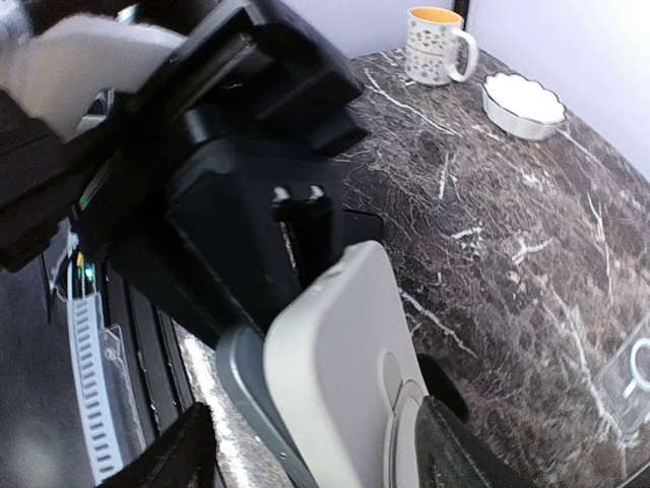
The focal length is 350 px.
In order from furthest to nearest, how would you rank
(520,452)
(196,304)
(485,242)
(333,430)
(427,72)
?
(427,72) > (485,242) > (520,452) > (196,304) > (333,430)

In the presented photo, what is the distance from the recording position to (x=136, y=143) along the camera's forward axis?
77mm

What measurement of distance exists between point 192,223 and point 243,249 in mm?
13

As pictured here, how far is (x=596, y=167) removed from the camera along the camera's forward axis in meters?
0.400

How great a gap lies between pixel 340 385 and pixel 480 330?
0.874ft

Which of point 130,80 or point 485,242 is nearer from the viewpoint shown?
point 130,80

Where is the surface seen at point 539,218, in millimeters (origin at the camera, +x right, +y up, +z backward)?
(269, 32, -357)

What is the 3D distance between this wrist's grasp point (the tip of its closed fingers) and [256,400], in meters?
0.026

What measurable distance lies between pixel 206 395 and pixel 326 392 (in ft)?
0.828

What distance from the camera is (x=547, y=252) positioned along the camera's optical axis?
329 millimetres

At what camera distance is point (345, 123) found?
10.2 centimetres

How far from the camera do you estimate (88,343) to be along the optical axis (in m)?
0.307

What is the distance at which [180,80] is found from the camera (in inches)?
2.79

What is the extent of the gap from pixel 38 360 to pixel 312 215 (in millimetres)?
391

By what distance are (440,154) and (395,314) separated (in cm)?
36.7

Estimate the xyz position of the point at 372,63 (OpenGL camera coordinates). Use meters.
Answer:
(0.105, 0.335, -0.579)

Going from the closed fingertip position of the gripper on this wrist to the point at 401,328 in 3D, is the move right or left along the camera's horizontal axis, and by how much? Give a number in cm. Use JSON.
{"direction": "right", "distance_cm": 3.0}

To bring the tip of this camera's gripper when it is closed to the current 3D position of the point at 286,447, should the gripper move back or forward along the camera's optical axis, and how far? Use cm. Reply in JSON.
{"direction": "back", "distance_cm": 1.7}

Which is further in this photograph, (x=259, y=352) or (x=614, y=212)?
(x=614, y=212)

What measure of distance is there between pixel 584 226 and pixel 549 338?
17.0 cm

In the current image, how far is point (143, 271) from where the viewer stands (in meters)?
0.088

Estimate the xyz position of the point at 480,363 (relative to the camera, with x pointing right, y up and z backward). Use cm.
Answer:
(14.7, -10.5, -27.3)

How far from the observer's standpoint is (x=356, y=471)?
69mm

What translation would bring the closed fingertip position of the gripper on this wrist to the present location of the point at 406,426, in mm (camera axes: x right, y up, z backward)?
(29, -7, -7)

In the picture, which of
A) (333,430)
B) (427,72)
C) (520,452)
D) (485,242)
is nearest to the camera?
(333,430)

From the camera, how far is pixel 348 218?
14.24 inches

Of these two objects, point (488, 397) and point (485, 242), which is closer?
point (488, 397)
